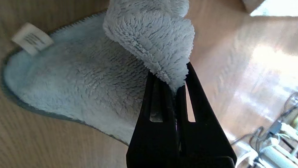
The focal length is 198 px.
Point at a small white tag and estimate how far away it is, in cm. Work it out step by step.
Location: (31, 38)
Endpoints: (25, 50), (40, 29)
Size in pixels = sqrt((40 - 25)^2 + (50 - 29)^2) = 26 px
True size: about 2.4 cm
Distance = focal length * true size / size in pixels = 198 * 2.4 / 26 = 18.3 cm
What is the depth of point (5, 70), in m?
0.181
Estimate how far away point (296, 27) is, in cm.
60.2
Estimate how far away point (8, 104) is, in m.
0.197
